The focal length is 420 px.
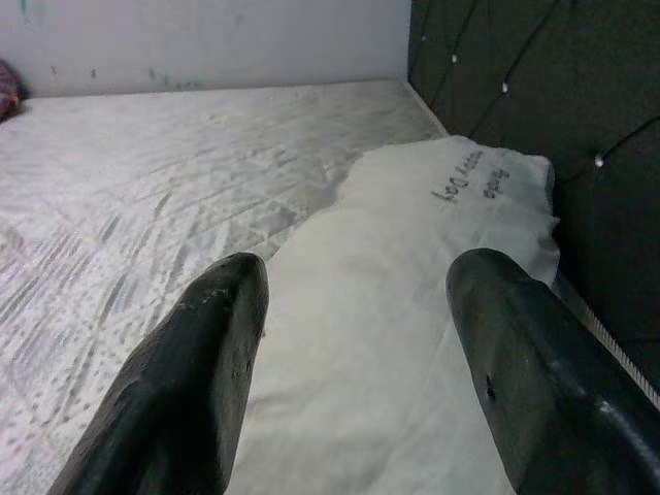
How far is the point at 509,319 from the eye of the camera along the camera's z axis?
0.239 ft

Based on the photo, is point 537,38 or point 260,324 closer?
point 260,324

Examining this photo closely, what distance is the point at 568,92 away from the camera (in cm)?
56.6

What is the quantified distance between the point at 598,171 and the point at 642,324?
188 mm

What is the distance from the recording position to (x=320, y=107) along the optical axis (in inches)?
47.49

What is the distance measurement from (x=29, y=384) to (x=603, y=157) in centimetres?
73.2

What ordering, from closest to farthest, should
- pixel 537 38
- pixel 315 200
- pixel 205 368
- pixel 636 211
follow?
1. pixel 205 368
2. pixel 636 211
3. pixel 537 38
4. pixel 315 200

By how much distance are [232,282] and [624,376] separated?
66mm

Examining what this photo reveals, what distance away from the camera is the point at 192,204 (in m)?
0.80

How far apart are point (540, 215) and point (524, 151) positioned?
0.739ft

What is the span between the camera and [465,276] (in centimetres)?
9.7

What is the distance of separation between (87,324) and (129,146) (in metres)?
0.61

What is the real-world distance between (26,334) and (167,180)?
421 mm

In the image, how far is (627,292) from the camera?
48.3 centimetres

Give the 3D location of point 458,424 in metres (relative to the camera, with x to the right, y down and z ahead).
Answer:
(0.084, 0.119, 0.285)

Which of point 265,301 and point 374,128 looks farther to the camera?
point 374,128

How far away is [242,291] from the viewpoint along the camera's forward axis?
0.08m

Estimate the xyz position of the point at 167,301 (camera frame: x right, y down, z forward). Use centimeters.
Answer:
(-23.2, 7.4, 59.1)

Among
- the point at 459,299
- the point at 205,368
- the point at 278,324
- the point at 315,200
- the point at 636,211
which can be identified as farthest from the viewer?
the point at 315,200

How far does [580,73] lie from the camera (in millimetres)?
540

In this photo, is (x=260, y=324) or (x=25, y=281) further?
(x=25, y=281)

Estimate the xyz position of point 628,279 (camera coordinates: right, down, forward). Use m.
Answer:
(0.337, 0.035, 0.480)

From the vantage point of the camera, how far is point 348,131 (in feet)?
3.49
